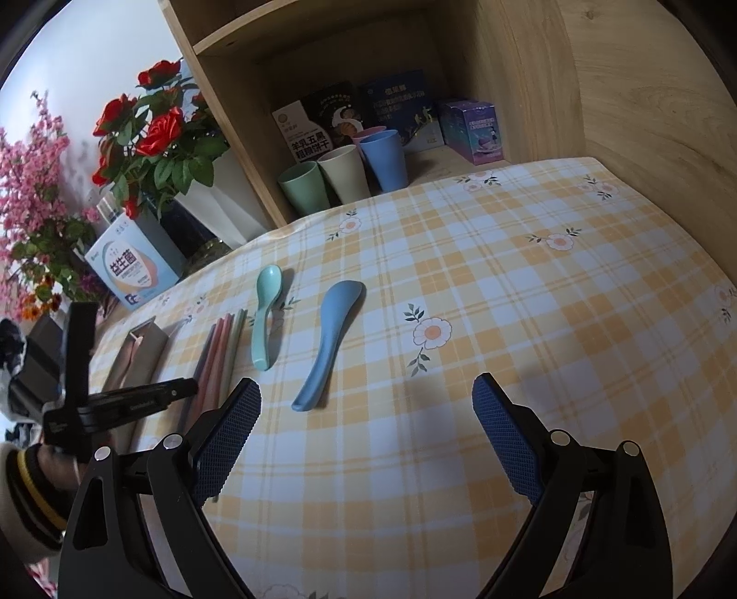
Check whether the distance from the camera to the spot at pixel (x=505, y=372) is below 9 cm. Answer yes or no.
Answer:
no
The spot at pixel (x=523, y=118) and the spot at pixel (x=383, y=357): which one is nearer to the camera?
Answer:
the spot at pixel (x=383, y=357)
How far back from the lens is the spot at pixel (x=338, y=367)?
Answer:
22.6 cm
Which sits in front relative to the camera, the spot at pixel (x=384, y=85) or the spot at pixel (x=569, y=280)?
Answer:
the spot at pixel (x=569, y=280)
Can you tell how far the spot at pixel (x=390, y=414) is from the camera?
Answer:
18.3 cm
